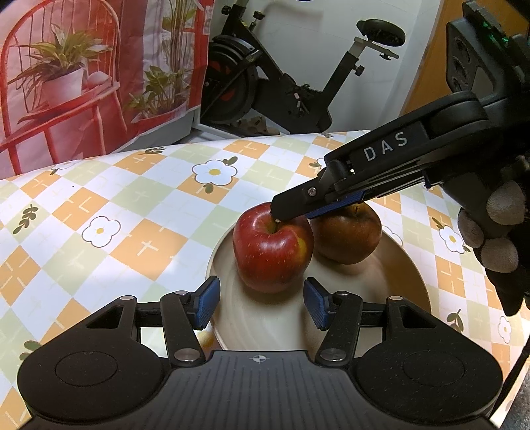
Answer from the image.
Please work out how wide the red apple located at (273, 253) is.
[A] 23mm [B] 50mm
[B] 50mm

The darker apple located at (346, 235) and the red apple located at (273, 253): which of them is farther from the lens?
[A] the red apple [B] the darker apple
[B] the darker apple

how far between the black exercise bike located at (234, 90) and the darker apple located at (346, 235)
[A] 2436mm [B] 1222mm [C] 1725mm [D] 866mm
[B] 1222mm

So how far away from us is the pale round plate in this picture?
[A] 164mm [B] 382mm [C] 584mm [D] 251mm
[A] 164mm

